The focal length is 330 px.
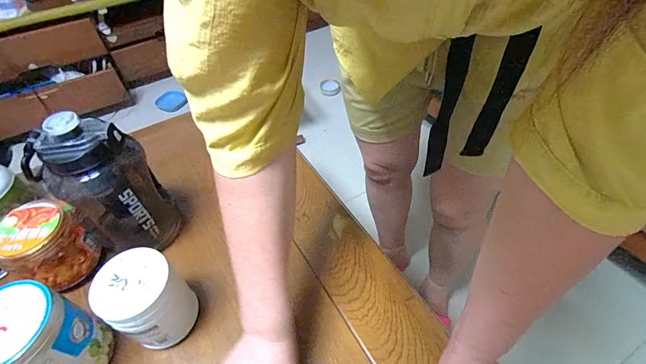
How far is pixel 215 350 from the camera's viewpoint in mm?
432

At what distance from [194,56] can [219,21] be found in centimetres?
3.5

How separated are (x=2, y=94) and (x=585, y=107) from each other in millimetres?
2103

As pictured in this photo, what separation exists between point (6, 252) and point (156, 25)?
6.438 feet

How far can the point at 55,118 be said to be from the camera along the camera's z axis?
1.271ft

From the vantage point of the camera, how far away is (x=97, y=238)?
494mm

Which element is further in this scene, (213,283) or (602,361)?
(602,361)

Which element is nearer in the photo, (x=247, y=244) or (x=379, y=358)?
(x=247, y=244)

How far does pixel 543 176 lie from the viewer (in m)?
0.237

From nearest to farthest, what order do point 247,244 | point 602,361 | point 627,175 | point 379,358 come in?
point 627,175, point 247,244, point 379,358, point 602,361

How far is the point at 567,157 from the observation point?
22.0cm

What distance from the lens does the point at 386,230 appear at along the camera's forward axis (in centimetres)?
87.5

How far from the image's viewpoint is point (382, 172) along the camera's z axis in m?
0.756

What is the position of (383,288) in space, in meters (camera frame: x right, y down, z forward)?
(0.087, 0.156, 0.482)

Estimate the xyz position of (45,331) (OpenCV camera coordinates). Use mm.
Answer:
(-289, 156, 331)

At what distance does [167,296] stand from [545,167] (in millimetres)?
393

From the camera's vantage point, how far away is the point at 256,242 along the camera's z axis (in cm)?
31.6

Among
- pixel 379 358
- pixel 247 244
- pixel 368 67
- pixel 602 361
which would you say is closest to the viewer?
pixel 247 244

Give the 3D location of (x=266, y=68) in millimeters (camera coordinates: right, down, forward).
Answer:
(-44, -87, 254)

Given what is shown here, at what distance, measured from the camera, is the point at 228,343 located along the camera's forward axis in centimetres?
43.8

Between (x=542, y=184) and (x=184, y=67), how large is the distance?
273mm

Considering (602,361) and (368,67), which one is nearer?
(368,67)

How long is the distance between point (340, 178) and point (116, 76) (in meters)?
1.327
